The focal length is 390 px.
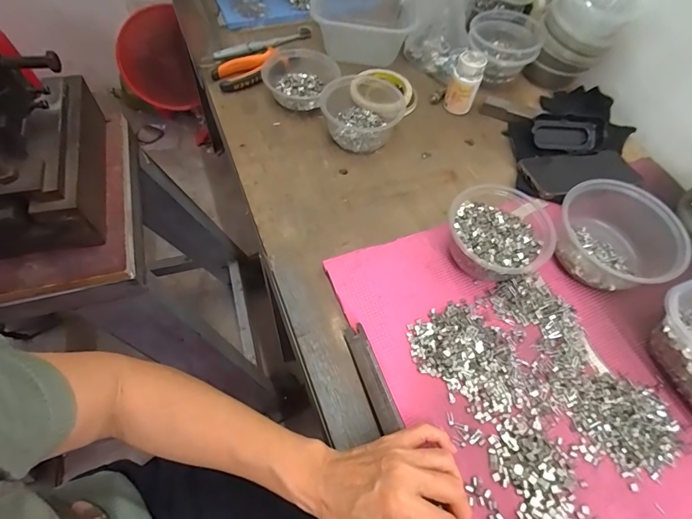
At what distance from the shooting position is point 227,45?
2.183ft

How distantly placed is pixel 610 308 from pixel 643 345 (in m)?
0.05

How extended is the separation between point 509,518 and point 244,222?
52.27 inches

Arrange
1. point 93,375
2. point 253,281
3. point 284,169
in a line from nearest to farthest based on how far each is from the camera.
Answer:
1. point 93,375
2. point 284,169
3. point 253,281

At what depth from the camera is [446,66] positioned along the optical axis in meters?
0.65

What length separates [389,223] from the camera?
517 mm

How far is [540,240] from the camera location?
436mm

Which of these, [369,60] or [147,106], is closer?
[369,60]

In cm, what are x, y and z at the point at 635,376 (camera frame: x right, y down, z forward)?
(30.6, 12.4, 41.6)

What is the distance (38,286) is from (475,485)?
52.3cm

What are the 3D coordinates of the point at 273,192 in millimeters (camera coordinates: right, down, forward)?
(-96, -89, 522)

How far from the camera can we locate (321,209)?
0.51 m

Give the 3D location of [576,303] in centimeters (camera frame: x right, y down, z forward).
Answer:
(26.9, 5.2, 45.9)

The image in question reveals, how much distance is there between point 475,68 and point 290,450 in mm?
545

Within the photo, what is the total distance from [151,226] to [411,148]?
58.1 cm

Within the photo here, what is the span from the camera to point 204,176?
1436mm

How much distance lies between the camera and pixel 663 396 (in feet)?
1.33

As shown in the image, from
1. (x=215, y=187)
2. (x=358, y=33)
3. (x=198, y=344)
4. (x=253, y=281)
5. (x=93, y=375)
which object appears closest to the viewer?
(x=93, y=375)

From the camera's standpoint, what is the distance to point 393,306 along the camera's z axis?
0.44 meters

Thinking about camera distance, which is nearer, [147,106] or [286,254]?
[286,254]

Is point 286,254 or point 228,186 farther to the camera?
point 228,186

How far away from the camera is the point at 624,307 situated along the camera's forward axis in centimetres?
45.4

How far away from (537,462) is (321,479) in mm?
198
